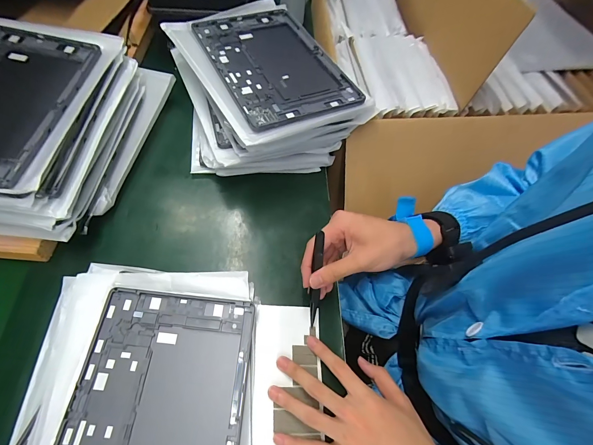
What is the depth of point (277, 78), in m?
0.416
